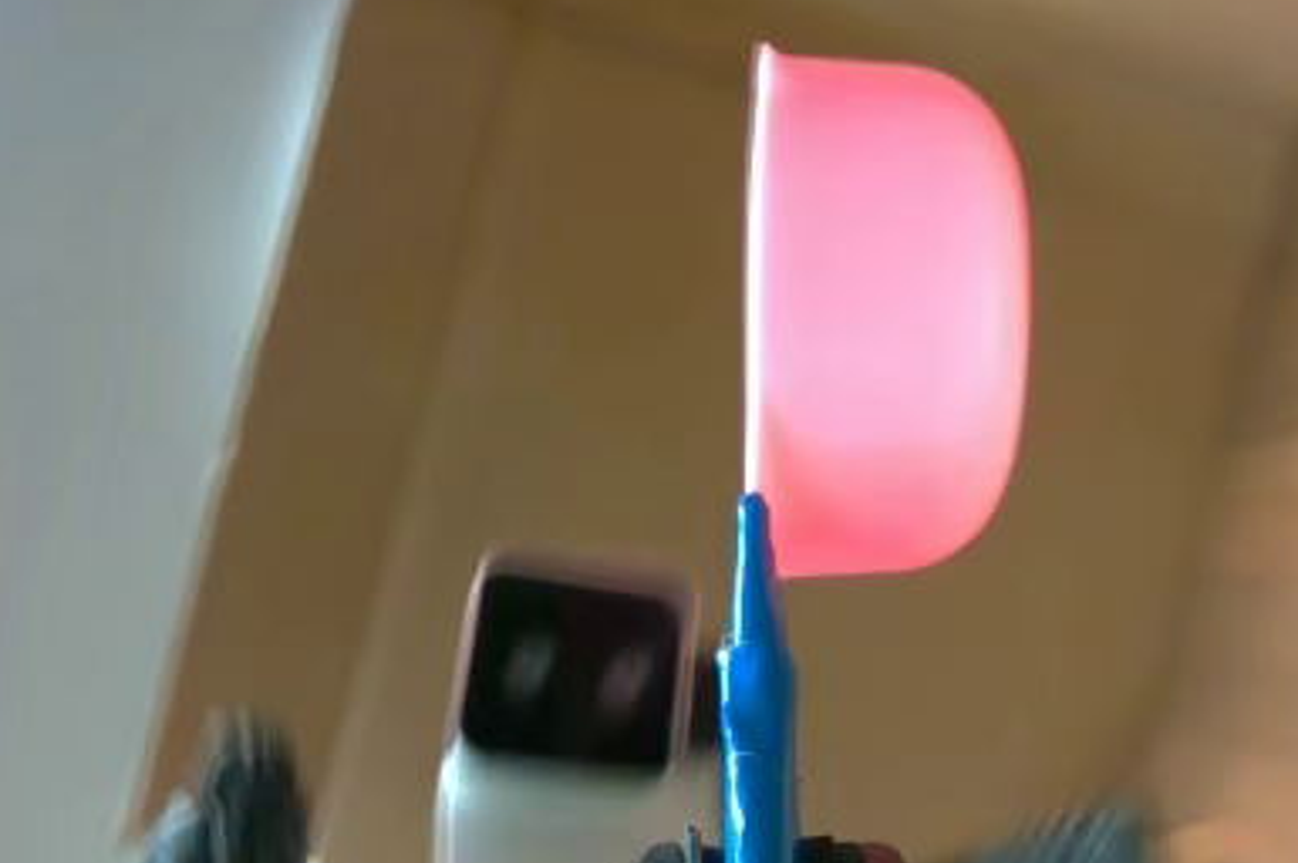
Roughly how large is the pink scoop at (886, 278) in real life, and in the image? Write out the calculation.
Actual size ≈ 6.3 cm
Edge pixels: (886, 65), (886, 571)
Size in the image = 571 - 65 = 506 px
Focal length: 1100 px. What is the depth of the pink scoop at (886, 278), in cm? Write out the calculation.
Depth = focal length × actual size / size in the image = 1100 × 6.3 / 506 = 13.7 cm
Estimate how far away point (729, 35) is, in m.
0.833
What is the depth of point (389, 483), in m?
0.845
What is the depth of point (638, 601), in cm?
21.2
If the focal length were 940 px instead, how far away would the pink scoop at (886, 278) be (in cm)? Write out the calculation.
Depth = focal length × actual size / size in the image = 940 × 6.3 / 506 = 11.7 cm
